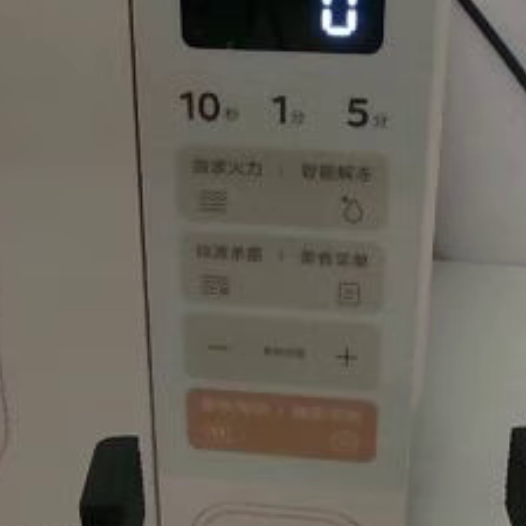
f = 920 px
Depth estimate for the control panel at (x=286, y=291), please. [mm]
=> 259
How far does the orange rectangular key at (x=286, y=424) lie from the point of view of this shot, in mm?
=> 276
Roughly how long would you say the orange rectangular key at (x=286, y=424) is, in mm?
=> 57
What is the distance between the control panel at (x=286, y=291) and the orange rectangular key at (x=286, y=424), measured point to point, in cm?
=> 4.5
